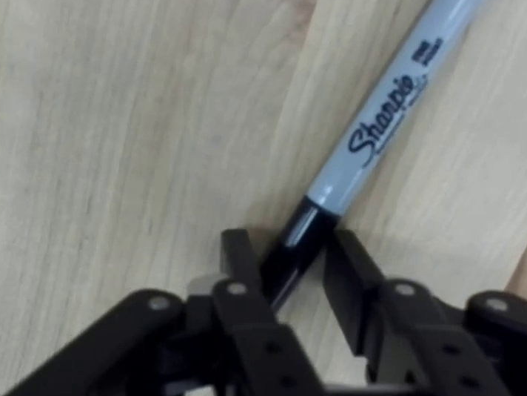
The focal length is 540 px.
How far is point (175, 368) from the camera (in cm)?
11.8
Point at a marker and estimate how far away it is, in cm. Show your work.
Position in the image: (375, 119)
Edge pixels: (361, 104), (398, 129)
Size in the image = √((398 − 361)² + (129 − 104)²) = 45 px
Actual size ≈ 1.2 cm
Distance = focal length × actual size / size in the image = 540 × 1.2 / 45 = 14.4 cm
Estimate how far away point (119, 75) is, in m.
0.162
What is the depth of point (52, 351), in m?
0.193
